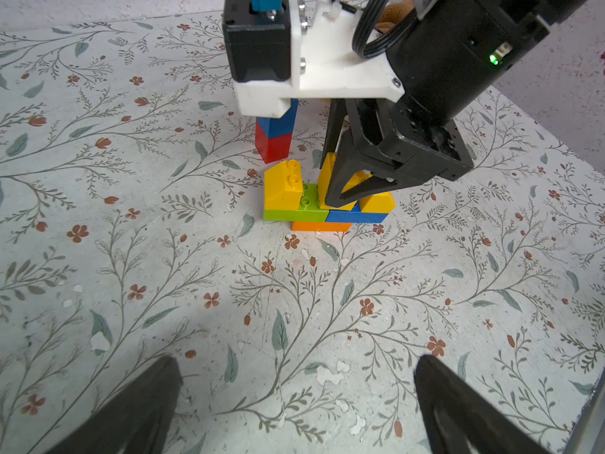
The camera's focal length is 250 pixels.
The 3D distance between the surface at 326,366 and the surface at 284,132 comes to 0.215 meters.
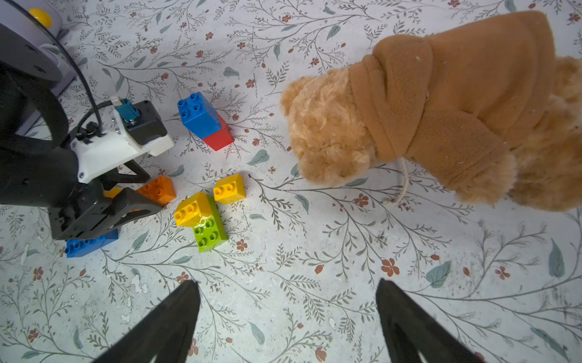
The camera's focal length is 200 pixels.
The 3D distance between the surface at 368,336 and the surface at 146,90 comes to 0.490 meters.
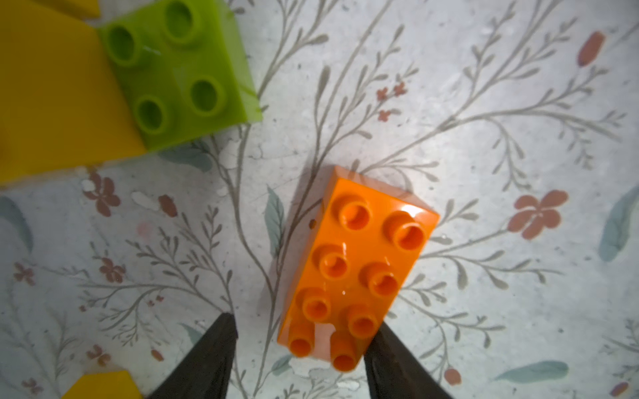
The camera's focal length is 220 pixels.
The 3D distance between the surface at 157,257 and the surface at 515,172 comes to 0.140 meters.
